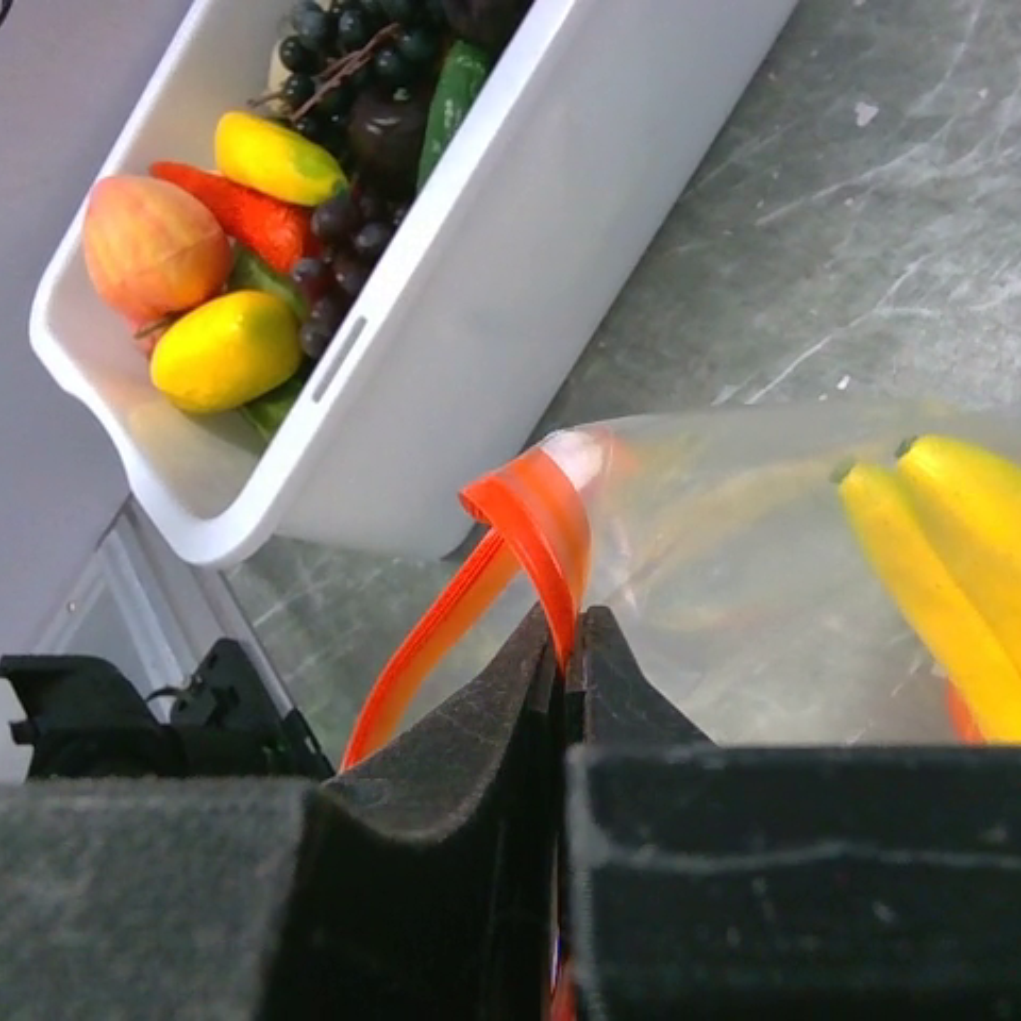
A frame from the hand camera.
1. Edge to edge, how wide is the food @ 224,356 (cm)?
5.4 centimeters
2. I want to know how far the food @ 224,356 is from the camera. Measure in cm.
47.8 centimeters
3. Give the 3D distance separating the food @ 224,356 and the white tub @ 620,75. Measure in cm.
24.7 centimeters
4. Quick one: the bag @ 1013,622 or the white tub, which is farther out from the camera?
the white tub
